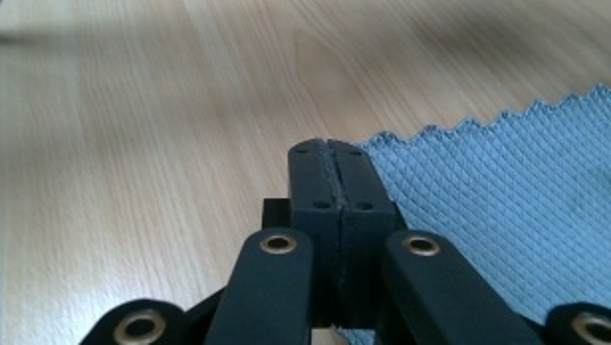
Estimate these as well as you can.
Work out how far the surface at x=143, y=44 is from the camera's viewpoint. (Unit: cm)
19.8 centimeters
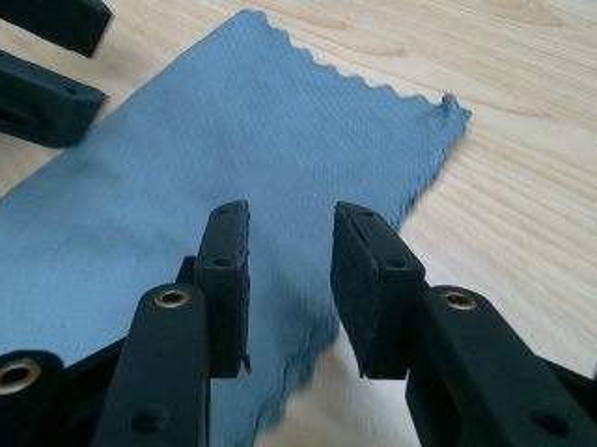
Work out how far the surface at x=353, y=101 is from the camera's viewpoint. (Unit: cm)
17.5 centimeters
